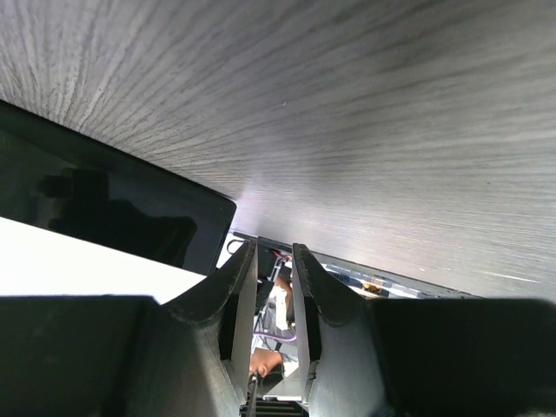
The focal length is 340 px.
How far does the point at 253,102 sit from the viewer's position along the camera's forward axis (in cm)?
6.8

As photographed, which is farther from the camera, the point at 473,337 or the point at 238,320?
the point at 238,320

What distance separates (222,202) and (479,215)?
154 millimetres

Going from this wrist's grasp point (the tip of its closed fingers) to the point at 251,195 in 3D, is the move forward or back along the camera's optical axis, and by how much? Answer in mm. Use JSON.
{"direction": "forward", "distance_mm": 37}

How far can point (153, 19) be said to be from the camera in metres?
0.05

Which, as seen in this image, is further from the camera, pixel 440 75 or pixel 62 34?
pixel 62 34

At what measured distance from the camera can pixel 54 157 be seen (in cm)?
17.0

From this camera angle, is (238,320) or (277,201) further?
(277,201)

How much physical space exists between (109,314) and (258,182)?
0.366 ft

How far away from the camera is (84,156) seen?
17.6cm

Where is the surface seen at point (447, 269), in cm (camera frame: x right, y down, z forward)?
(10.3, 3.8, 20.6)

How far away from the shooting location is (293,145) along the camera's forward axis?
0.09 m

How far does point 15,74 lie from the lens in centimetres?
10.6

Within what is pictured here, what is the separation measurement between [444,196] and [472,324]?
5.7 cm

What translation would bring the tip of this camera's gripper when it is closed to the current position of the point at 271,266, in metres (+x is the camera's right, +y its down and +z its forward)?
(-0.013, 0.099, 0.535)

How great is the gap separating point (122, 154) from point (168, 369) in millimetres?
164

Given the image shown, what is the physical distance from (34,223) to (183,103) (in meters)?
0.14

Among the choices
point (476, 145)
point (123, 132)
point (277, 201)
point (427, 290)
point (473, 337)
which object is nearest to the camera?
point (473, 337)

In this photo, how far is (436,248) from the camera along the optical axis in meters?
0.15

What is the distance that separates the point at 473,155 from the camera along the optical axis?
0.06 meters

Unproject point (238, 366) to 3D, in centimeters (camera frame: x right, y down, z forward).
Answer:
(-1.1, 4.2, 9.1)

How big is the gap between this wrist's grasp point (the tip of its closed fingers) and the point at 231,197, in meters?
0.08

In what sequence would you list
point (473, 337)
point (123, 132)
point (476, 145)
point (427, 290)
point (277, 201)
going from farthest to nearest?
point (427, 290) → point (277, 201) → point (123, 132) → point (476, 145) → point (473, 337)

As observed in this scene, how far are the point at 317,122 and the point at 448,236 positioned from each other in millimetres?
82

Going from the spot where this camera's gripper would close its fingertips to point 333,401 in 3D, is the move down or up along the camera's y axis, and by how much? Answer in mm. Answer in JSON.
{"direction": "down", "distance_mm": 17}

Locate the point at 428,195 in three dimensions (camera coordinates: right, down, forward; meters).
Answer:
(0.038, -0.003, 0.087)

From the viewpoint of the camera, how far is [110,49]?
0.07 metres
